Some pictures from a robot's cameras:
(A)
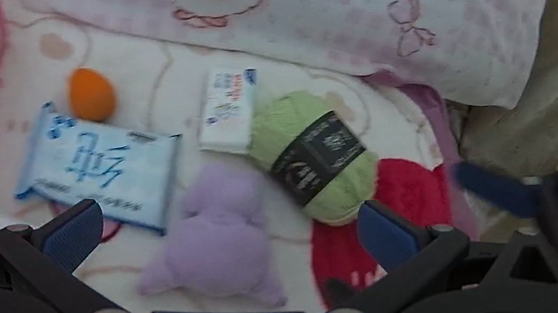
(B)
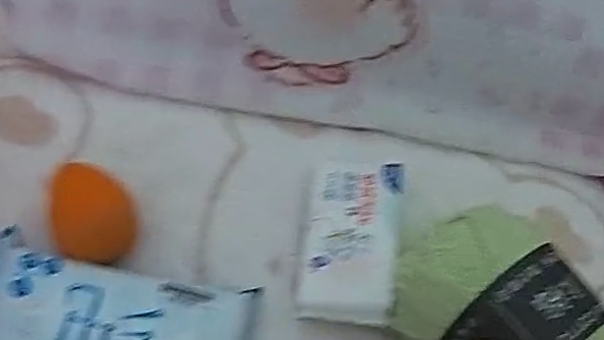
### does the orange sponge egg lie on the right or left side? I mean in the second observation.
Left

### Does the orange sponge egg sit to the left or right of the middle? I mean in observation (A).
Left

